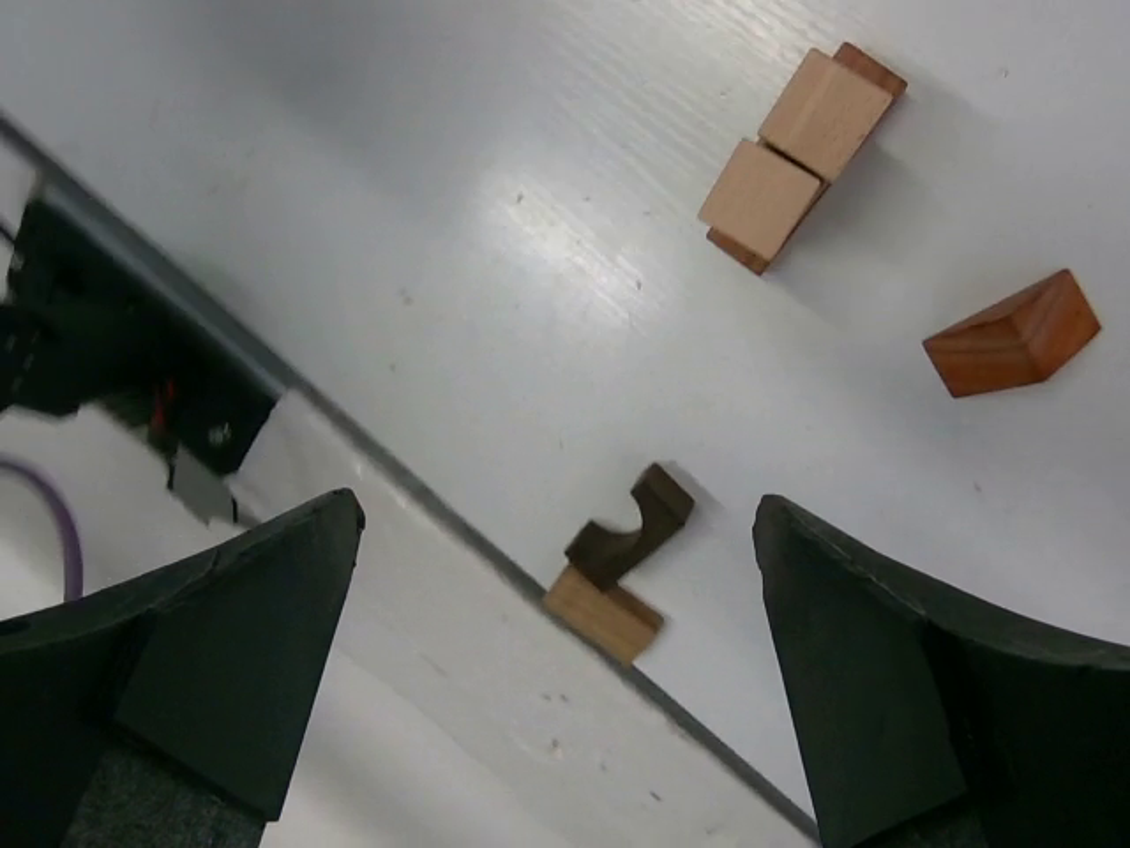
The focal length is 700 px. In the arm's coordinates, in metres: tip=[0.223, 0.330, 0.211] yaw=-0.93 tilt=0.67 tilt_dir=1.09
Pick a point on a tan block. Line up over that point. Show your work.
Tan block: pixel (763, 195)
Where the gripper would land: (707, 349)
Offset right in the image ≈ 0.028 m
Offset up in the image ≈ 0.068 m
Image right, in the arm's axes = (cos(yaw), sin(yaw)) = (cos(-0.93), sin(-0.93)) = (0.598, -0.802)
Image up, in the arm's axes = (-sin(yaw), cos(yaw)) = (0.802, 0.598)
Move = offset right × image right + offset up × image up = 0.028 × (0.598, -0.802) + 0.068 × (0.802, 0.598) = (0.071, 0.018) m
New position = tip + move = (0.223, 0.330) + (0.071, 0.018) = (0.294, 0.348) m
Length of the move = √(0.071² + 0.018²) = 0.073 m
Lined up before the move (within 0.02 m)? 0.073 ≥ 0.02, so no
